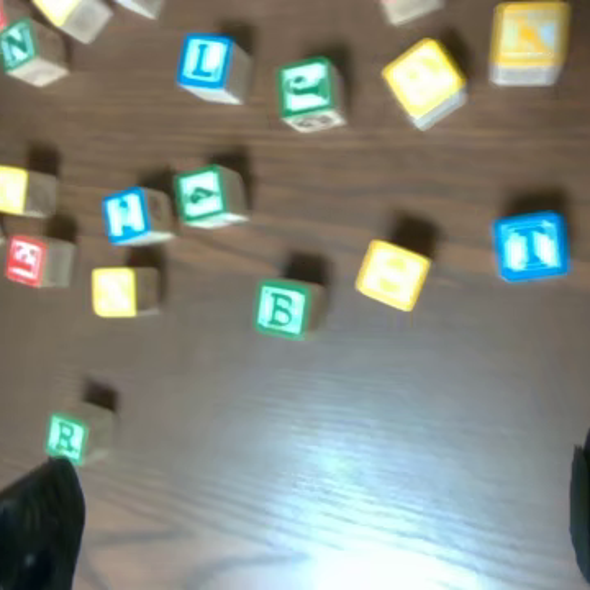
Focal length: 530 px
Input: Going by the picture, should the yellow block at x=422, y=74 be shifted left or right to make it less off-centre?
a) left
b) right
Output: a
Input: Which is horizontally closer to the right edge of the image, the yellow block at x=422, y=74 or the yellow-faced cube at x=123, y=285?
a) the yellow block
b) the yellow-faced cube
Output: a
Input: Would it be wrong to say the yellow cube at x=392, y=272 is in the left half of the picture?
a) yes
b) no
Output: a
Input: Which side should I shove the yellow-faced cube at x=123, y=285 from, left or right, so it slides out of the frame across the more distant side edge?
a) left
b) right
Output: a
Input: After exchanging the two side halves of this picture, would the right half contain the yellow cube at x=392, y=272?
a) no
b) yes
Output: a
